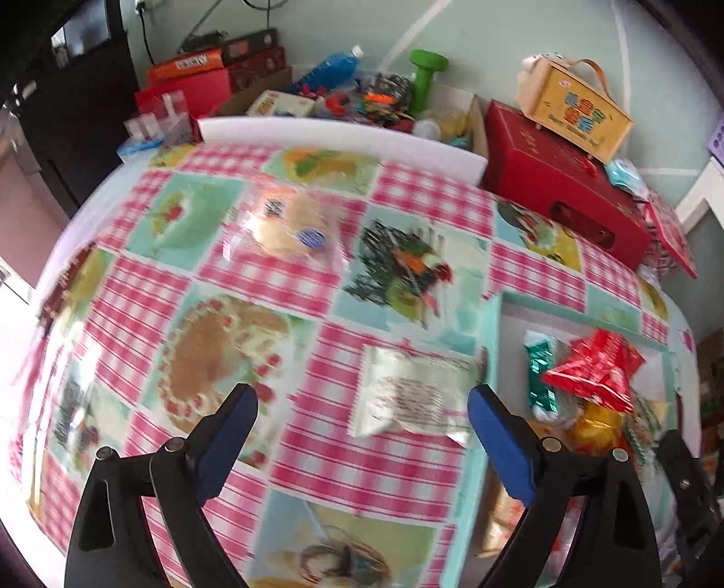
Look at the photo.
### please estimate depth for the counter at pixel (317, 456)
Give it in m.
0.165

### How far is the point at (372, 399) from where the picture was taken, in m?
0.177

### Which sits in front relative to the camera, the point at (583, 370) or the point at (553, 350)?
point at (583, 370)

### What's the camera's distance to the point at (402, 338), in m?
0.207

### How far away from the viewer does the point at (494, 158) sit, in m?
0.346

### What's the depth of the point at (242, 121) in this frame, in m?
0.289

### Give the depth of the point at (354, 304) relative to the camera. Give it in m.
0.215

### Tell me the distance between the counter at pixel (317, 456) and the point at (402, 338). Give it in m.
0.105

